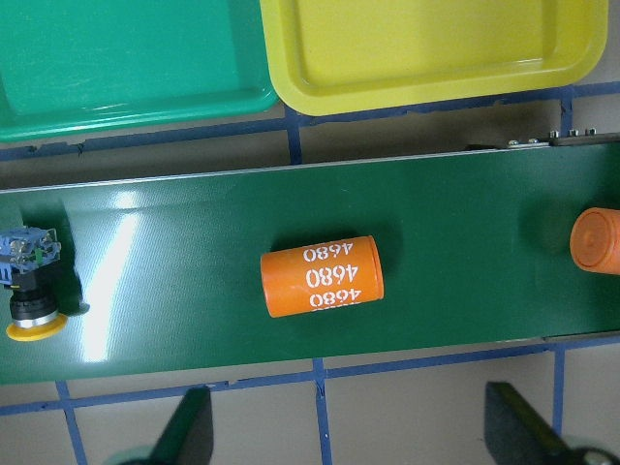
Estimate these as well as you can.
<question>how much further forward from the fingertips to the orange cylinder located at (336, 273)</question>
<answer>147 mm</answer>
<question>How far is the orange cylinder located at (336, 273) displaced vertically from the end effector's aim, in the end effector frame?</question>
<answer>14 mm up</answer>
